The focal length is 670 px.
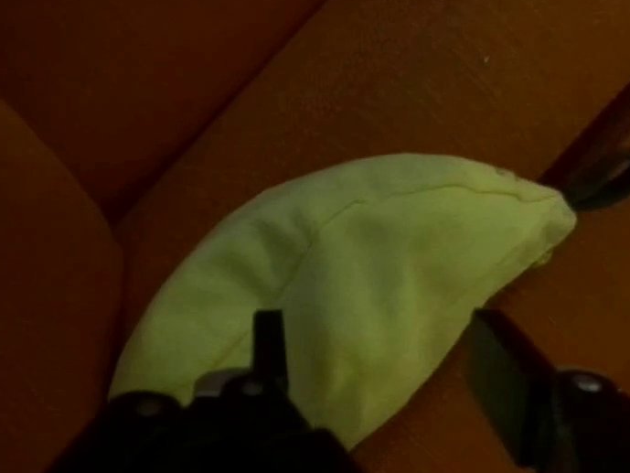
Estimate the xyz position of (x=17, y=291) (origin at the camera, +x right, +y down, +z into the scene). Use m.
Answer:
(-0.085, 0.016, 0.186)

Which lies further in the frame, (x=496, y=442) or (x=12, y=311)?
(x=496, y=442)

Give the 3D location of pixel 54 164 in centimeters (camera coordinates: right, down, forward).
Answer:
(-12.2, -3.4, 30.6)

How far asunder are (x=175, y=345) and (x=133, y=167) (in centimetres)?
24.2

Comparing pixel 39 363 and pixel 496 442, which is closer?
pixel 39 363

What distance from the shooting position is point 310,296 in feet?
0.615

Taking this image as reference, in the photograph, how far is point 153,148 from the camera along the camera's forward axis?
0.411 meters

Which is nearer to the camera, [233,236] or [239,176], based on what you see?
[233,236]

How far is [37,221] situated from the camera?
23.0cm

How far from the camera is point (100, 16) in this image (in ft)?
1.268

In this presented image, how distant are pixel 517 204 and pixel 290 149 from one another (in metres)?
0.086

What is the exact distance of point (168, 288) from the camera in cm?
19.6

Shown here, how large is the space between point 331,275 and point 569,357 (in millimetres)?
149

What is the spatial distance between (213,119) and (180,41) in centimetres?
5.1

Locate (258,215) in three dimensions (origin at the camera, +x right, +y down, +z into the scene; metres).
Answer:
(-0.017, -0.006, 0.195)

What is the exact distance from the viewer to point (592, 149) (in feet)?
0.946

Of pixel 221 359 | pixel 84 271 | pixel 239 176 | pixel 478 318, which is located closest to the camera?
pixel 478 318

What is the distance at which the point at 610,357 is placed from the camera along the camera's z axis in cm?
29.6

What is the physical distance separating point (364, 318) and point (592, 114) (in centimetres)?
14.3

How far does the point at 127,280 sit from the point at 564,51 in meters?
0.194

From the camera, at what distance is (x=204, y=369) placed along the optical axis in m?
0.187

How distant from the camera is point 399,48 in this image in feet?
0.840

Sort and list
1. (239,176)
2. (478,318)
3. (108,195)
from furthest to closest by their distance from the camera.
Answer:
(108,195)
(239,176)
(478,318)
